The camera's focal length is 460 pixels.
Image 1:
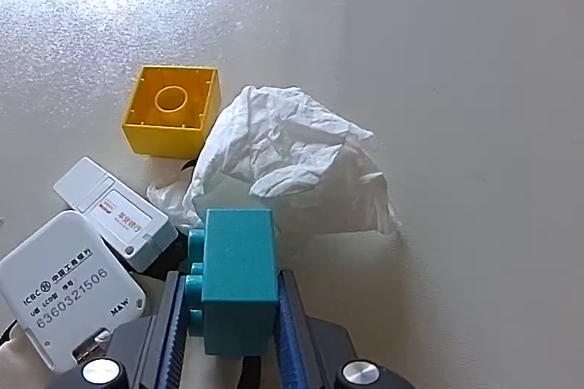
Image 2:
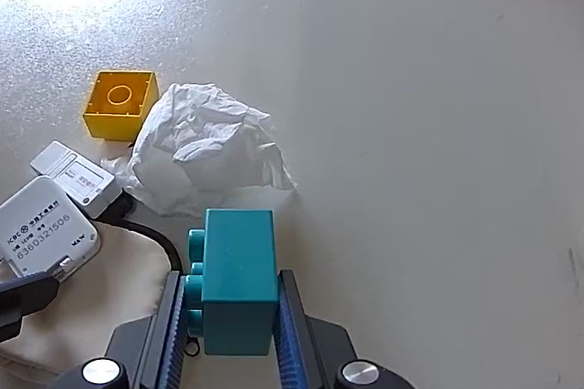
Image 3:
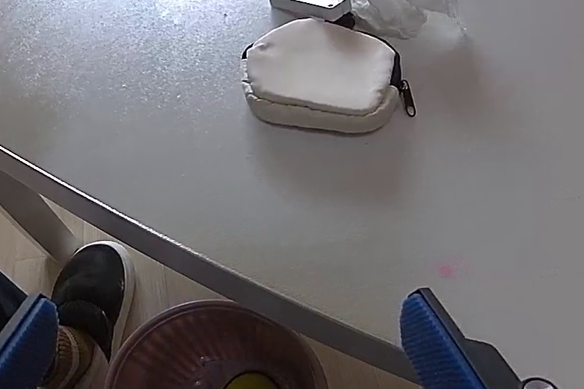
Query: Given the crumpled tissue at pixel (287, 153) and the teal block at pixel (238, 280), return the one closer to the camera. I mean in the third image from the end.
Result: The teal block, I think.
